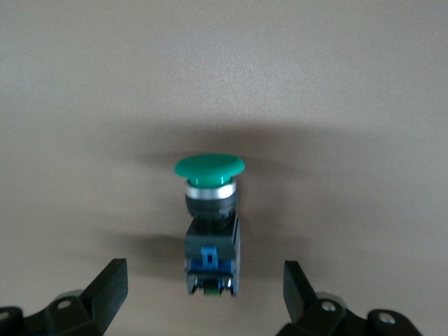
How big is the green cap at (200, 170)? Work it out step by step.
Real span ≈ 3.6 cm
Edges: (174, 170), (242, 170)
Span in the image = 242 - 174 = 68 px
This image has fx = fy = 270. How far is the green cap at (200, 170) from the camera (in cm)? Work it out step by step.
Distance = focal length · real span / span in the image = 270 · 3.6 / 68 = 14.3 cm
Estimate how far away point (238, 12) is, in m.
0.157
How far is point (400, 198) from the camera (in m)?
0.168
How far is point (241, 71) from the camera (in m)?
0.163
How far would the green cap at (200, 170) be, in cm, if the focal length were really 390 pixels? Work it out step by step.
Distance = focal length · real span / span in the image = 390 · 3.6 / 68 = 20.6 cm
